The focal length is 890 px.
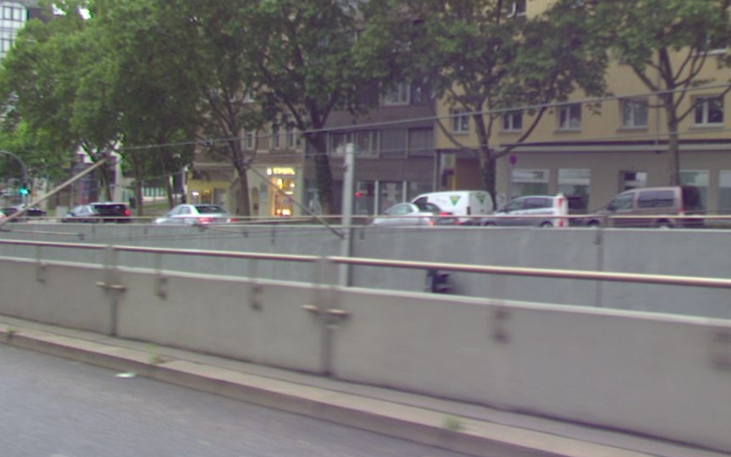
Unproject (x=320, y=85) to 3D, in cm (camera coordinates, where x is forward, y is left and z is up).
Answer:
(3999, 192, 622)

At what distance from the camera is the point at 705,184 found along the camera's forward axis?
35.8 m

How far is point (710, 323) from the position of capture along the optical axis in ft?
45.0

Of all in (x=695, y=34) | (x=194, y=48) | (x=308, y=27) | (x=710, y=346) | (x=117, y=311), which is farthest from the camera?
(x=194, y=48)

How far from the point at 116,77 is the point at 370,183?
1510 cm

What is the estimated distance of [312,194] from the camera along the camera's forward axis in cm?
5934

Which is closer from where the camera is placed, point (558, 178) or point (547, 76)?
point (547, 76)

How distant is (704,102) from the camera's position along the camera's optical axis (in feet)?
118

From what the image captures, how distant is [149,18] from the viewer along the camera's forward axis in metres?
43.3

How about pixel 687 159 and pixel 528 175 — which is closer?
pixel 687 159

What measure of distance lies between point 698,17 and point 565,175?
58.3 feet

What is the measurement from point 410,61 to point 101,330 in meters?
29.7

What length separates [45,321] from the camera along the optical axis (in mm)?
10828

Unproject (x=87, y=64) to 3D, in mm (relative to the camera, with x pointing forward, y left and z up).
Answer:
(57456, 16874, 9902)

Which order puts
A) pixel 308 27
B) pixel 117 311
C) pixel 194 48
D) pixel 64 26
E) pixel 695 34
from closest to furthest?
pixel 117 311 < pixel 695 34 < pixel 308 27 < pixel 194 48 < pixel 64 26

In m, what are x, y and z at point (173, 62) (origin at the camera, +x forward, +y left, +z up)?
(52.40, 10.77, 9.26)

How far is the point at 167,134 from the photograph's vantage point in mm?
59300

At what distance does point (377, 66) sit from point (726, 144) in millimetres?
14668

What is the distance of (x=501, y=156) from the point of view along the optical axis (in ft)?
125

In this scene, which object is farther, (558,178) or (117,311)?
(558,178)

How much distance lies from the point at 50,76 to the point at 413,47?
30.3 meters

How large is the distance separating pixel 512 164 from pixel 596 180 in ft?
18.6

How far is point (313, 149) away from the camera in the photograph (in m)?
47.6
